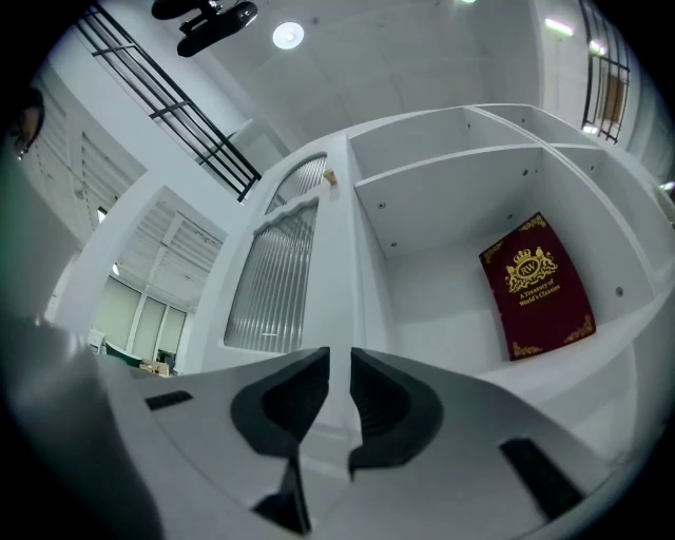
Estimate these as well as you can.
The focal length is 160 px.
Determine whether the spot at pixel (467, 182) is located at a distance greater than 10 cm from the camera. Yes.
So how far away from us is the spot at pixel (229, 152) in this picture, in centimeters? Approx. 183.9 cm.
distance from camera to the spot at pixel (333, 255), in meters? Approx. 0.182 m.
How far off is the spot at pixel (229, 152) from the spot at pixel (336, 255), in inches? Approx. 117.1 in.
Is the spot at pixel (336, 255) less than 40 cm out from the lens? Yes.
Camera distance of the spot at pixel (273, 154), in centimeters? Approx. 319.7 cm.
